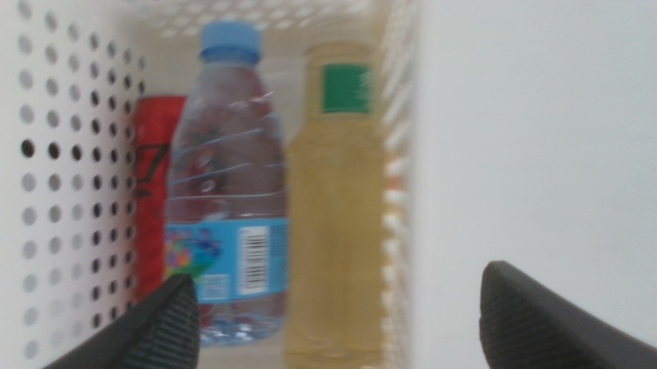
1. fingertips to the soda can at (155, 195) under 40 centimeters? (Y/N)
Y
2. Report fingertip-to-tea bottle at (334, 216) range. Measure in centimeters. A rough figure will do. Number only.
13
